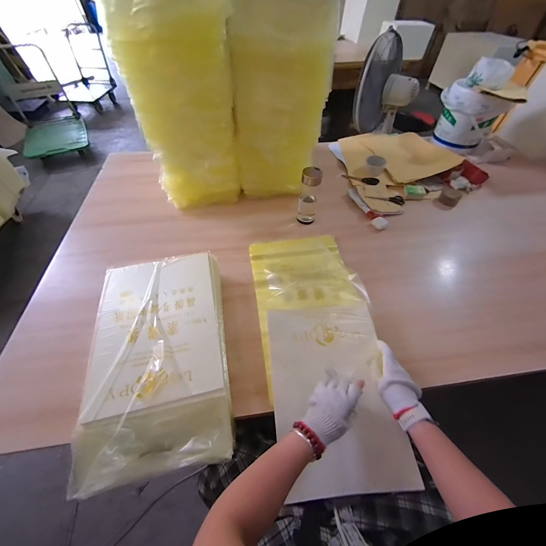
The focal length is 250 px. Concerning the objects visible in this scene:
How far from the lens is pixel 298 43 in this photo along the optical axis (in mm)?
638

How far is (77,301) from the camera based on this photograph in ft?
2.193

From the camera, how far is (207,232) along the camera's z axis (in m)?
0.928

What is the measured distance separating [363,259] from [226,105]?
2.140ft

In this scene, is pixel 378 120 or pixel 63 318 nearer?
pixel 63 318

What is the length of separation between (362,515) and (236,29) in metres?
1.100

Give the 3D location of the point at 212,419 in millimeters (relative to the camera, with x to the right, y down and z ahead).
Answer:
(-114, 275, 464)

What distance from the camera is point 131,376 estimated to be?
500 millimetres

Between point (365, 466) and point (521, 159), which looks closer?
point (365, 466)

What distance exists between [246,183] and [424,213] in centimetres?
68.9

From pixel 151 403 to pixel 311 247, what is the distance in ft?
1.844

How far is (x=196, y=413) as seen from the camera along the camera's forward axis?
0.464m

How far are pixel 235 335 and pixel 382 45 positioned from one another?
1.484 m

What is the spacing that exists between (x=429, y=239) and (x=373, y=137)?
65.6 centimetres

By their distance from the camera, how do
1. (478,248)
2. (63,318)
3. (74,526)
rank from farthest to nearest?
(74,526), (478,248), (63,318)

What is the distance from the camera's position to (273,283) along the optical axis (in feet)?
2.235

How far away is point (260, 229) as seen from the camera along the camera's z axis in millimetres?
940

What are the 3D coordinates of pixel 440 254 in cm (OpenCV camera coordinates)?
(60.1, -6.8, 88.4)

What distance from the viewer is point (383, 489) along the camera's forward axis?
464 millimetres

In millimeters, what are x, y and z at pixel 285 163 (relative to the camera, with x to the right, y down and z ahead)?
(47, -406, 911)

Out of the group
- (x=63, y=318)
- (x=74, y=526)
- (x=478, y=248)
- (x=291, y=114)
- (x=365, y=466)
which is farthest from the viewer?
(x=74, y=526)

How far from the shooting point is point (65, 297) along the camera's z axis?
0.671 m

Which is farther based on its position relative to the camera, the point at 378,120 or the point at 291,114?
the point at 378,120
